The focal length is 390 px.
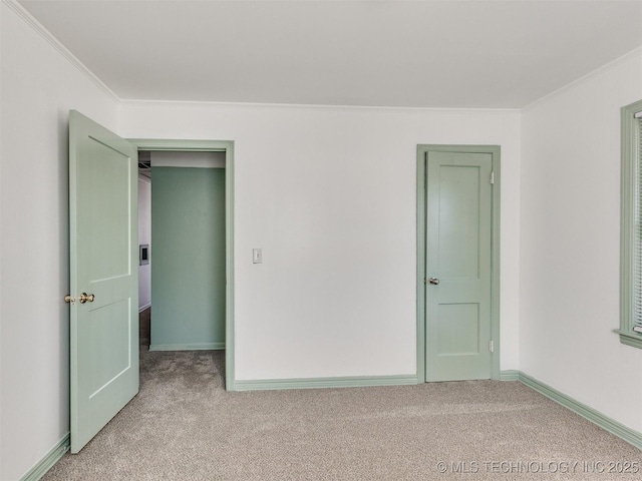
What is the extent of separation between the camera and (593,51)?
7.64ft

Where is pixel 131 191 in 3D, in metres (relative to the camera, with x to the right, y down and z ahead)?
(-1.45, -0.37, 2.97)

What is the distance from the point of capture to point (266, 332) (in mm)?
3248

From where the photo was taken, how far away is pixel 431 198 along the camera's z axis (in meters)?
3.34

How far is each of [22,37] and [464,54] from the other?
7.92 ft

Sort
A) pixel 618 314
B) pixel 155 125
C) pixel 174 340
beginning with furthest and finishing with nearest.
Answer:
pixel 174 340 > pixel 155 125 > pixel 618 314

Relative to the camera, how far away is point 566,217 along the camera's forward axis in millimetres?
2893

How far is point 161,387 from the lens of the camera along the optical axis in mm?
3277

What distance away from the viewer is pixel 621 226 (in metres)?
2.43

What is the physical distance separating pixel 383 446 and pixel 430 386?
1092 millimetres

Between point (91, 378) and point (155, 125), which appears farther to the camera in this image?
point (155, 125)

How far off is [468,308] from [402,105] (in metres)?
1.85

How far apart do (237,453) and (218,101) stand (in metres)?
2.57

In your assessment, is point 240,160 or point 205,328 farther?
point 205,328

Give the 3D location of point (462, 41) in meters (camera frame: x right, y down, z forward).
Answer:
(0.81, -1.14, 2.21)

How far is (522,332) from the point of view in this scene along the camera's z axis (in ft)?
11.3

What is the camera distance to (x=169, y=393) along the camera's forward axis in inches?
124

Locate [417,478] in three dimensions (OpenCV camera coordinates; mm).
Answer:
(511, 1258, 2043)

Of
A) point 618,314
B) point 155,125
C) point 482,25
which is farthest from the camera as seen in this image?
point 155,125

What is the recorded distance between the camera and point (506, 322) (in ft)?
11.3

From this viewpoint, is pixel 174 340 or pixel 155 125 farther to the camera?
pixel 174 340

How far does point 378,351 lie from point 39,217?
260cm

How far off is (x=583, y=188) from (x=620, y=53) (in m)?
0.86
